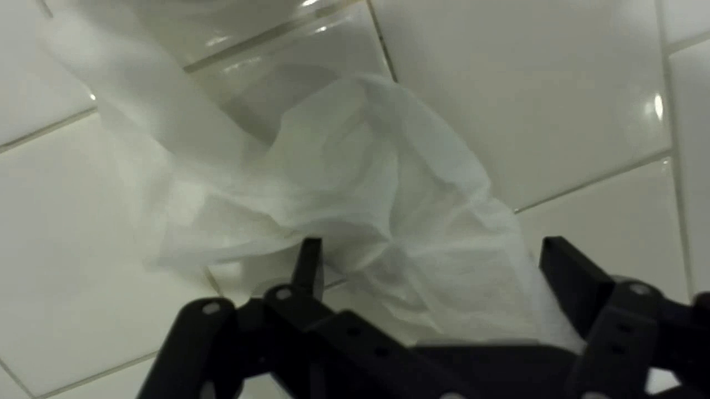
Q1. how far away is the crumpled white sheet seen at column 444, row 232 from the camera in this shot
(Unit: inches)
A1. 7

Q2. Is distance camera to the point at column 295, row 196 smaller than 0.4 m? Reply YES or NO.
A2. YES

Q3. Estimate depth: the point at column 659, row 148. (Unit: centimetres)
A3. 19

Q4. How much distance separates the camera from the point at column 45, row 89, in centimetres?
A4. 16

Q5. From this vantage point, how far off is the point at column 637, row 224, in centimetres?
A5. 20

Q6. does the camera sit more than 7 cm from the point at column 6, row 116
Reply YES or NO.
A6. YES

